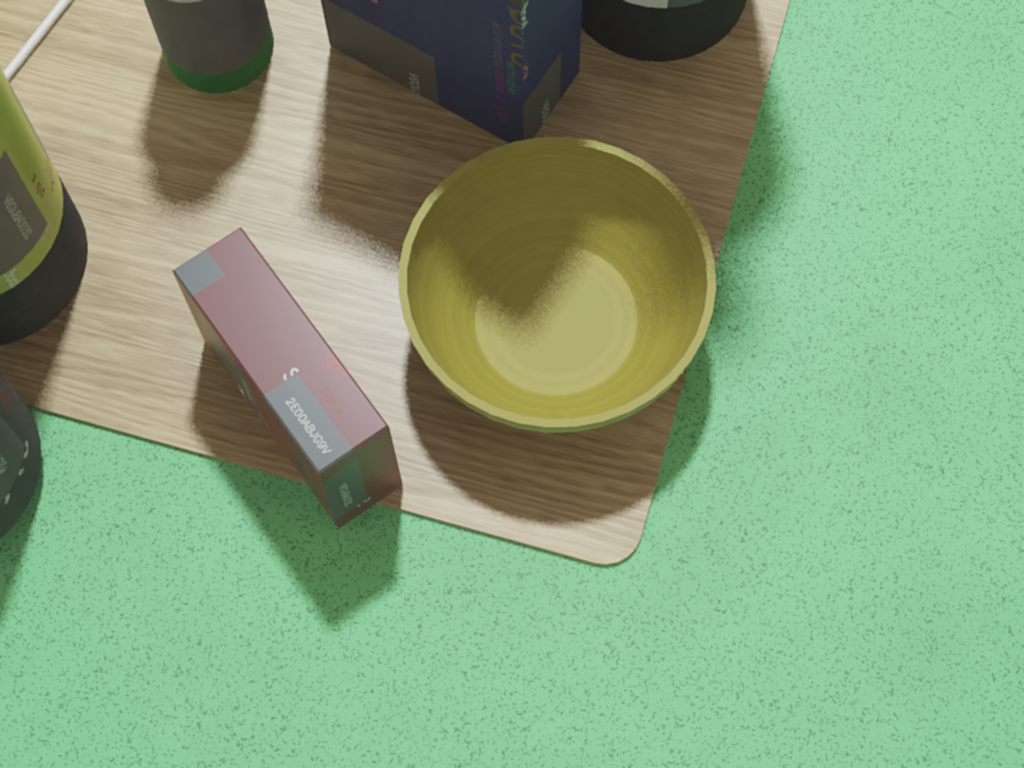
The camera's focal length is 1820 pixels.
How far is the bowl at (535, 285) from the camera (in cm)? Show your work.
Real size ~ 11.3 cm
Edges: (399, 285), (715, 285)
Size in the image = 715 - 399 = 316 px
Distance from the camera = focal length * real size / size in the image = 1820 * 11.3 / 316 = 65.1 cm
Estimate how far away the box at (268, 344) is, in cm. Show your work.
Real size ~ 11.0 cm
Edges: (202, 251), (379, 499)
Size in the image = sqrt((379 - 202)**2 + (499 - 251)**2) = 305 px
Distance from the camera = focal length * real size / size in the image = 1820 * 11.0 / 305 = 65.6 cm
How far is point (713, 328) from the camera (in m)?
0.696
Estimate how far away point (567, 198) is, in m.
0.694
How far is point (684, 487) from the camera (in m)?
0.673
